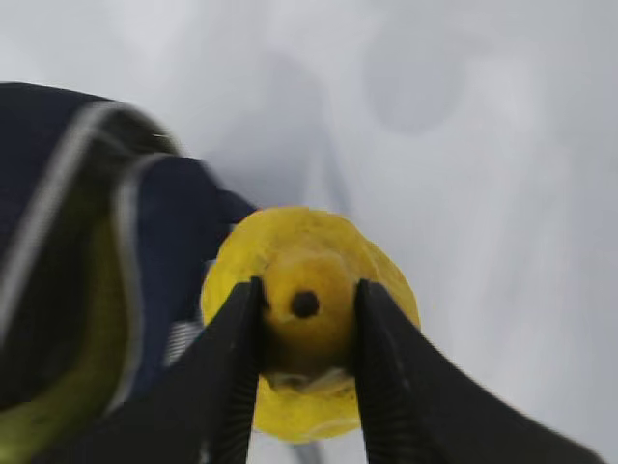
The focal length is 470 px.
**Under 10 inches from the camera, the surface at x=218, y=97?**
no

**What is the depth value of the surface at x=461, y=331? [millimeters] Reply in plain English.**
In this image, the depth of the surface at x=461, y=331 is roughly 341 millimeters.

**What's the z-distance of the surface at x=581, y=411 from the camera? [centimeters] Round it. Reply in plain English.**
Relative to the camera, the surface at x=581, y=411 sits at a depth of 31 centimeters.

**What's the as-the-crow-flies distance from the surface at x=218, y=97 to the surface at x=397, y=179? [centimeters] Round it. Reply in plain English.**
A straight line from the surface at x=218, y=97 to the surface at x=397, y=179 would be 19 centimeters long.

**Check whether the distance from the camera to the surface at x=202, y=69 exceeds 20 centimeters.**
yes

